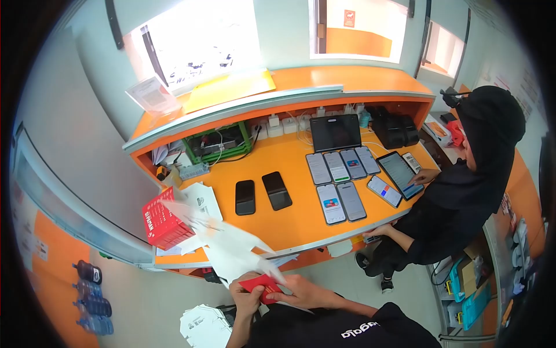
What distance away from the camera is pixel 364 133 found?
2.828 ft

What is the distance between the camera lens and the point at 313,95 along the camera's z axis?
1.825ft

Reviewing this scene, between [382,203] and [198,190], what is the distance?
0.767 metres

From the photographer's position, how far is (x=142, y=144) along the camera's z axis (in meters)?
0.473

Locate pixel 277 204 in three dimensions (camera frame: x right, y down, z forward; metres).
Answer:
(-0.018, 0.107, 0.671)

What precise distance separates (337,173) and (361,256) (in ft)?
3.067

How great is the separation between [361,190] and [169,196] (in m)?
0.750

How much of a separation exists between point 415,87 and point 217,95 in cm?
119.9

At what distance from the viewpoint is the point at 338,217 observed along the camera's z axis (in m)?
0.615

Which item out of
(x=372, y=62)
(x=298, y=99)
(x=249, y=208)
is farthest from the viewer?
(x=372, y=62)

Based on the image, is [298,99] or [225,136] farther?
[225,136]

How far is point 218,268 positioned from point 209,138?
59.1 cm

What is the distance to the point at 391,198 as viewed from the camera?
630mm

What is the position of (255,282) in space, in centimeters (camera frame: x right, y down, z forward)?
(-4.9, 18.9, 27.5)

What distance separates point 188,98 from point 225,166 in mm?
356

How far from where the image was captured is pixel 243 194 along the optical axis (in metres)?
0.702

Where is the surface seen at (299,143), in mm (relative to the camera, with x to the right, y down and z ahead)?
(83, -163, 846)

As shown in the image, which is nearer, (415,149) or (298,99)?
(298,99)

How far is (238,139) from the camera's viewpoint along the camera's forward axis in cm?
74.5

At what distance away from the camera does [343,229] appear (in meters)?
0.593

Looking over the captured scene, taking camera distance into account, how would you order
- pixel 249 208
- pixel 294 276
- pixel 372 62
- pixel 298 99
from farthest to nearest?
pixel 372 62 > pixel 249 208 > pixel 298 99 > pixel 294 276

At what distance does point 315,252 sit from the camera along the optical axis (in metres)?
1.134

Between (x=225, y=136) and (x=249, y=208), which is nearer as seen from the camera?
(x=249, y=208)
